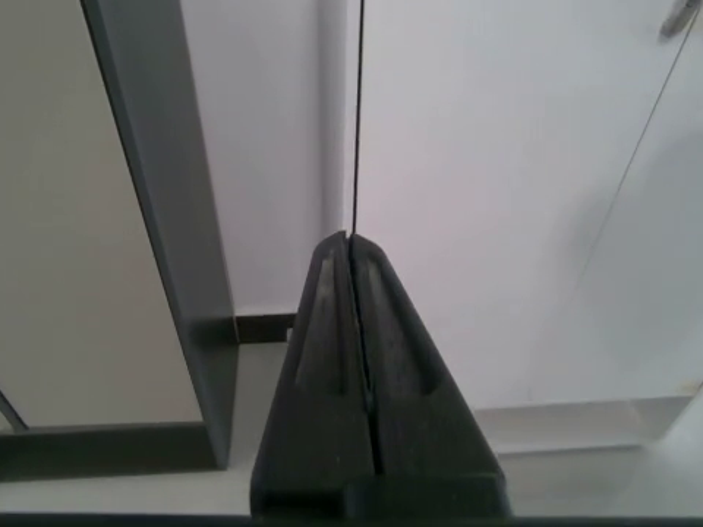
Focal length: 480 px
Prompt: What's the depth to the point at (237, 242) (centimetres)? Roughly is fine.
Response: Looks like 70 cm.

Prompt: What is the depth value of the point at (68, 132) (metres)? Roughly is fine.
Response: Looks like 0.33 m.

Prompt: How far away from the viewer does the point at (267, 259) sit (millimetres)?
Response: The camera is 728 mm from the point at (267, 259).

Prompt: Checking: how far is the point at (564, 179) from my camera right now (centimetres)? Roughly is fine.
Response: Around 40 cm.

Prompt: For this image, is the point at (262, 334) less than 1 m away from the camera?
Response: Yes

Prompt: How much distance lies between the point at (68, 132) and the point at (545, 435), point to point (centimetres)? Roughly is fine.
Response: Straight line: 67 cm.

